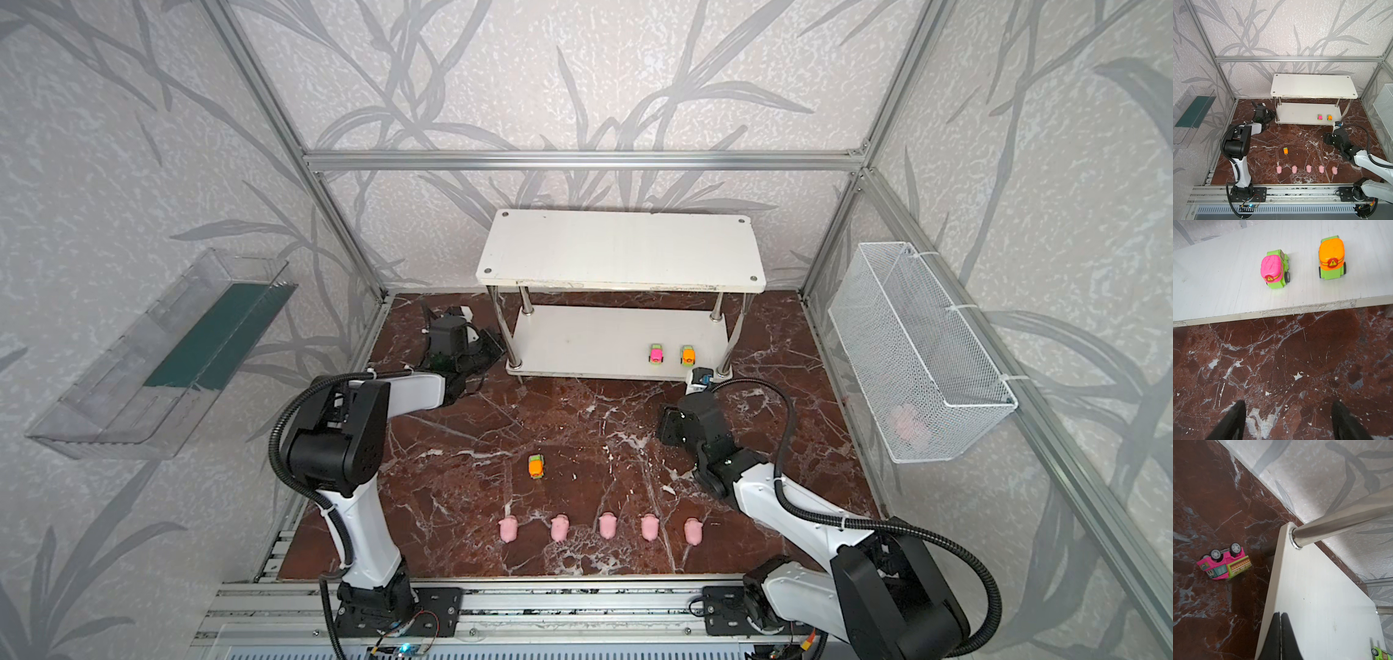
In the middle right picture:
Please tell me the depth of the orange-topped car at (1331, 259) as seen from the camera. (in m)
0.138
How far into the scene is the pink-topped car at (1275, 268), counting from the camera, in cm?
16.2
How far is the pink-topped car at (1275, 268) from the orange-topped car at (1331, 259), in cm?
6.3
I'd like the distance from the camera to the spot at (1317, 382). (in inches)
7.5
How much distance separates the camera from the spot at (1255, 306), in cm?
19.1
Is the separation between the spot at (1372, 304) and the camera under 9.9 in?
Yes.
